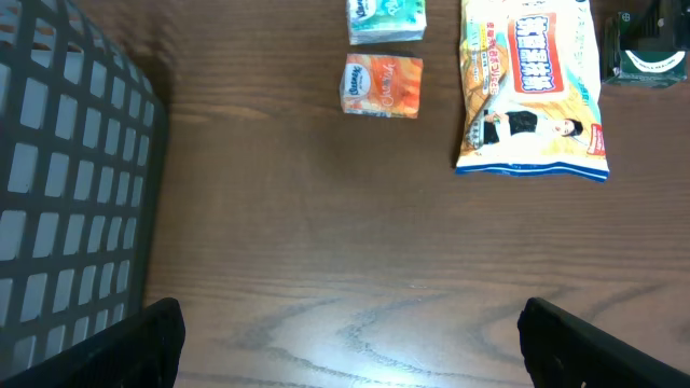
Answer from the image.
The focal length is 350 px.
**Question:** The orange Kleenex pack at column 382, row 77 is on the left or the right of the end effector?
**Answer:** right

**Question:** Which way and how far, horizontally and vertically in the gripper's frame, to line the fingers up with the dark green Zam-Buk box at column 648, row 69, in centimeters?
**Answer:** right 27.5 cm, then up 3.5 cm

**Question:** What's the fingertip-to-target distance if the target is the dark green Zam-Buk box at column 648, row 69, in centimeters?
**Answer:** 38.3 cm

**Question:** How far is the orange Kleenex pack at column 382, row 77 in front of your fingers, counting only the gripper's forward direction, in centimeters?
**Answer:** 26.9 cm

